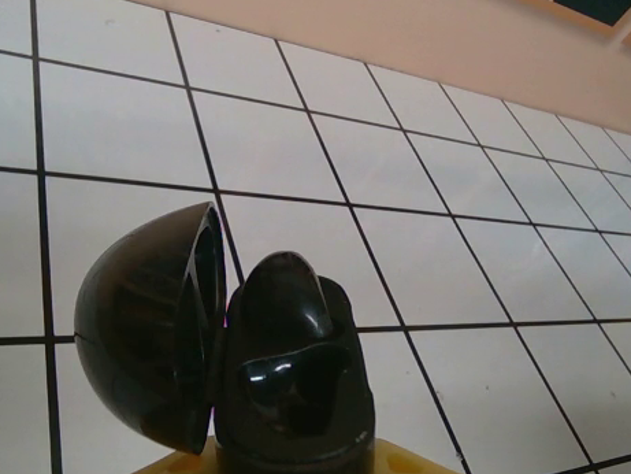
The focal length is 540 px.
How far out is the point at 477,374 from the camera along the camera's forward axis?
0.333 metres

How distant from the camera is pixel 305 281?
0.254 feet

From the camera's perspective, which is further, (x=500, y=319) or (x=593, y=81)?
(x=593, y=81)

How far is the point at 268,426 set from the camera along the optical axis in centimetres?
6.6

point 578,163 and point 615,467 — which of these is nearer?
point 615,467

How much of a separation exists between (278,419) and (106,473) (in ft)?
0.546

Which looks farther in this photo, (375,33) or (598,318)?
(375,33)

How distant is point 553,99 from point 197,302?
0.706m

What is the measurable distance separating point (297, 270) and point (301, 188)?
0.295 meters

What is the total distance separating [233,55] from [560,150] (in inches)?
15.69

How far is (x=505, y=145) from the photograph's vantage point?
577 mm

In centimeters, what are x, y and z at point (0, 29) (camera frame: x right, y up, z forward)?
(-19.9, 13.1, 33.6)

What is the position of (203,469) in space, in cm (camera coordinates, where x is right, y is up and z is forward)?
(-1.6, -3.3, 7.4)

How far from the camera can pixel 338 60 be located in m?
0.525

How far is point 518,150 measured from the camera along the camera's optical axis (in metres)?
0.584

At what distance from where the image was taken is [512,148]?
1.901 ft

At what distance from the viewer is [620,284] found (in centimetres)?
49.6

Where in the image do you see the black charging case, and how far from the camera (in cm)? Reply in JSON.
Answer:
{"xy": [288, 396], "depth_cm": 7.1}
